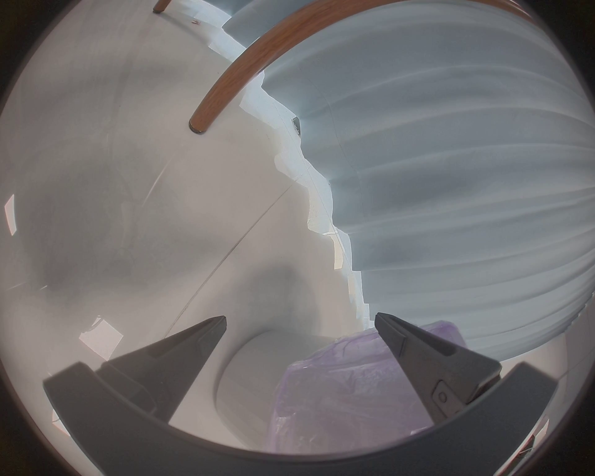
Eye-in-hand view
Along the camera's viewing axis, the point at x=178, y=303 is 138 mm out.
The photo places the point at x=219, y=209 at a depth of 197 mm.
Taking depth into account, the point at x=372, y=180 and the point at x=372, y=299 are 491 mm apart.
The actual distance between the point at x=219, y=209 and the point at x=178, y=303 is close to 124 mm.
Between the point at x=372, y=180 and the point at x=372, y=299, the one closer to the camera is the point at x=372, y=180.
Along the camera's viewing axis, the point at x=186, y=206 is 160 mm out.
